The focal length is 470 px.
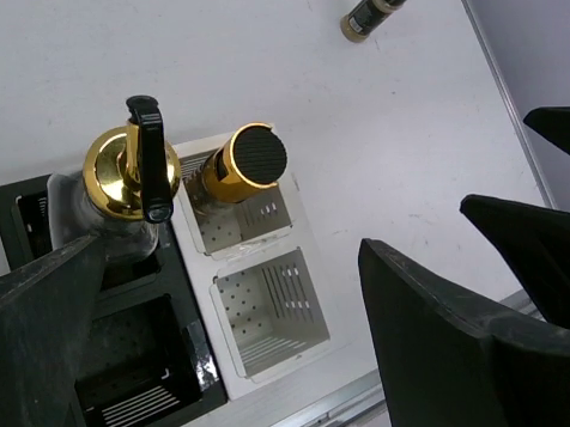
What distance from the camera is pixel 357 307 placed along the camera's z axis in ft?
1.77

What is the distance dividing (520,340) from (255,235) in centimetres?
32.3

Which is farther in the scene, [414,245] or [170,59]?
[414,245]

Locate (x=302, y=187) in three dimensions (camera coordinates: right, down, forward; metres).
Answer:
(0.019, -0.030, 0.535)

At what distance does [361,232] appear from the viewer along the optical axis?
22.02 inches

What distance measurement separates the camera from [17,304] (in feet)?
0.30

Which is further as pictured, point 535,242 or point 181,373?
point 181,373

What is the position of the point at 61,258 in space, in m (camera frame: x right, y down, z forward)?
(-0.058, 0.012, 0.117)

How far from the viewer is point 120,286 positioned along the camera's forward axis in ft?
1.02

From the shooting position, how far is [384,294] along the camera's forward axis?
0.410 ft

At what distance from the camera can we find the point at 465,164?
650 millimetres

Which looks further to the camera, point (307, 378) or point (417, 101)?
point (417, 101)

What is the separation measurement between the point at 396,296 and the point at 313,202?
42.4cm

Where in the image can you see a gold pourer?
[129,171]

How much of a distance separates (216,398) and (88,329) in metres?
0.21

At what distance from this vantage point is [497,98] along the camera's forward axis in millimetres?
703

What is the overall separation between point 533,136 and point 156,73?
579 mm

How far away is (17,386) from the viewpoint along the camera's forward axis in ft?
0.30
